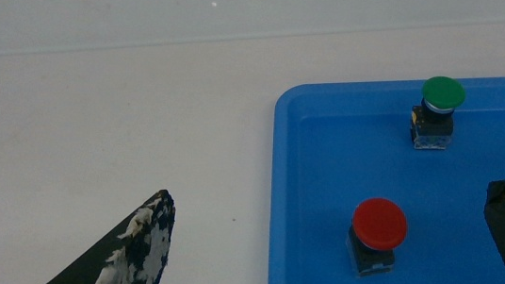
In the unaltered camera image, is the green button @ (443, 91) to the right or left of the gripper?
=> Right
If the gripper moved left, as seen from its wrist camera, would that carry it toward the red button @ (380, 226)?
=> No
